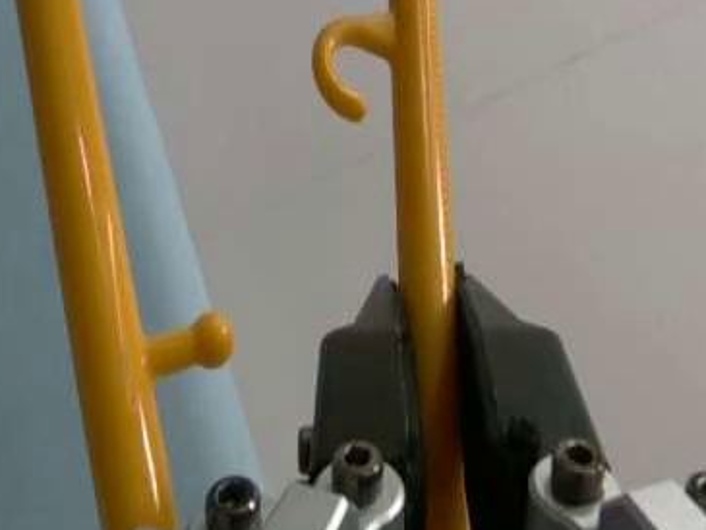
the yellow bar near (422, 244) vs the spot at (664, 337) nearer	the yellow bar near (422, 244)
distance the spot at (600, 153) to the yellow bar near (422, 244)	27.7 inches
the spot at (544, 45) z-depth	31.1 inches
the spot at (277, 221) camera distance	27.4 inches
